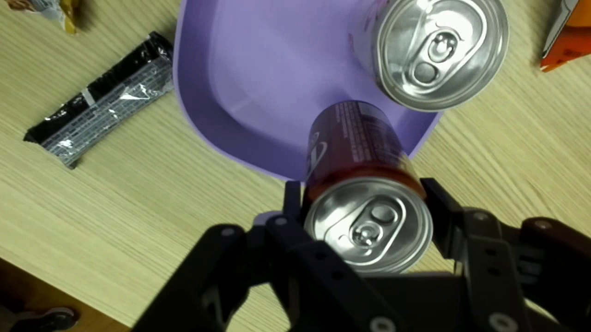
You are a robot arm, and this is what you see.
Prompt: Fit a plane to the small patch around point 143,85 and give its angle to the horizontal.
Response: 7°

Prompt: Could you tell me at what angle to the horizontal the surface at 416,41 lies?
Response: 5°

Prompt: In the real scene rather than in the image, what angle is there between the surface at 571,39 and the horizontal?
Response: 58°

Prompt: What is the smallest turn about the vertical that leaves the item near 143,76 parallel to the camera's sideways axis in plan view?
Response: 33°

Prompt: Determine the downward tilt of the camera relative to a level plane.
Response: 63°

